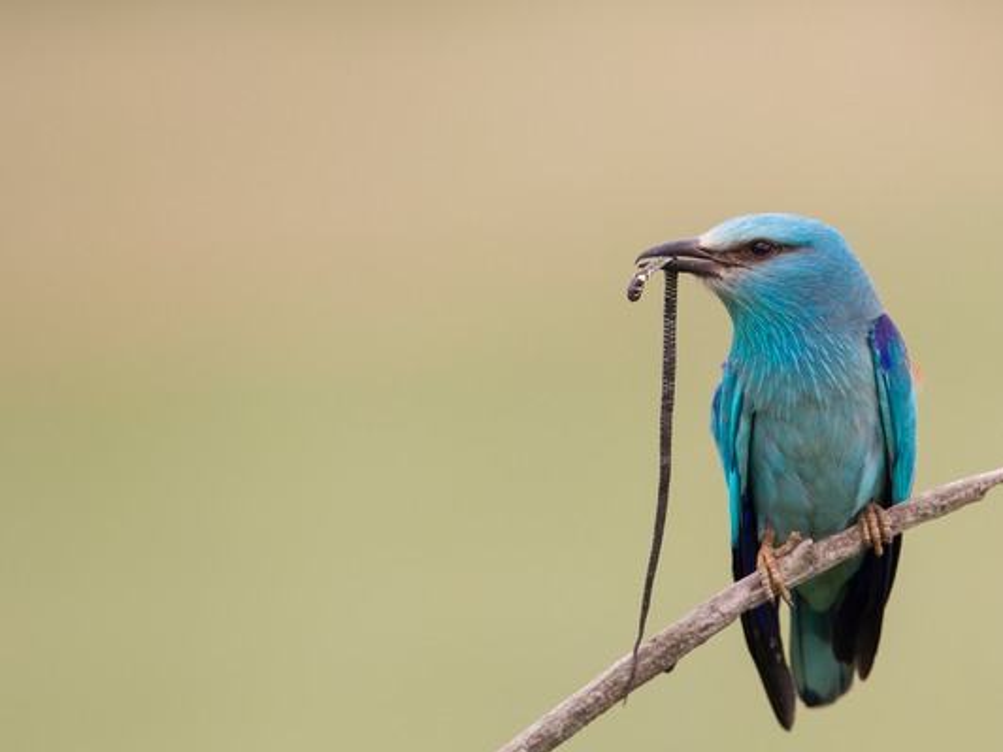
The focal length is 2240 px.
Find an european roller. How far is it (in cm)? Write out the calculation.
Location: (807, 440)
Endpoints: (781, 213), (834, 700)
Size in the image = √((834 - 781)² + (700 - 213)²) = 490 px
True size ≈ 29.8 cm
Depth = focal length · true size / size in the image = 2240 · 29.8 / 490 = 136.2 cm
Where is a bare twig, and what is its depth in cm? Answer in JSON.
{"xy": [587, 709], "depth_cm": 106.9}
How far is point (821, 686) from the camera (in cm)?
144.8
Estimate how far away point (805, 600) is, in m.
1.44
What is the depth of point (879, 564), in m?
1.40
